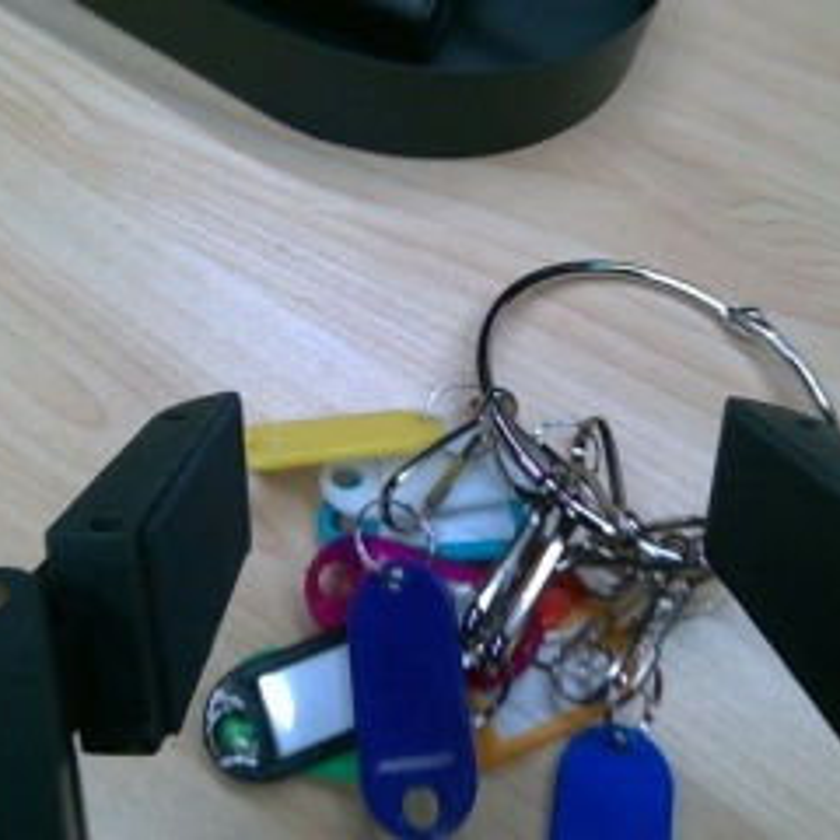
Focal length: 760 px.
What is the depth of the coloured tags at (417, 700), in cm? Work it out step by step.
Real span ≈ 1.9 cm
Opposite edges: (355, 709), (462, 695)
Span in the image = √((462 - 355)² + (709 - 695)²) = 108 px
Distance = focal length × real span / span in the image = 760 × 1.9 / 108 = 13.4 cm
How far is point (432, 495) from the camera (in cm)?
15.3
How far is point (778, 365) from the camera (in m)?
0.20
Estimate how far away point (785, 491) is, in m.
0.09
